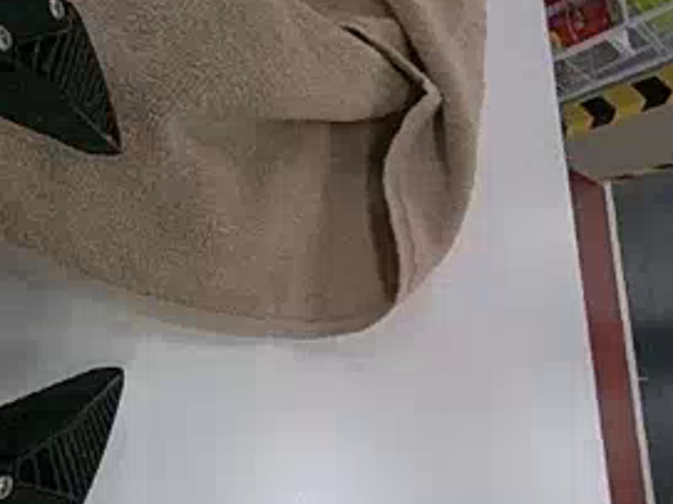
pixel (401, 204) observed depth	11.8 in
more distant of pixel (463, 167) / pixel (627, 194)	pixel (627, 194)
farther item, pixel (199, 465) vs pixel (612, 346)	pixel (612, 346)
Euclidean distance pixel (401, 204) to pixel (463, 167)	2.3 in
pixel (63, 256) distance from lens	7.7 in
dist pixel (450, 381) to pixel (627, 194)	129.3 in
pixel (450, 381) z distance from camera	13.7 in
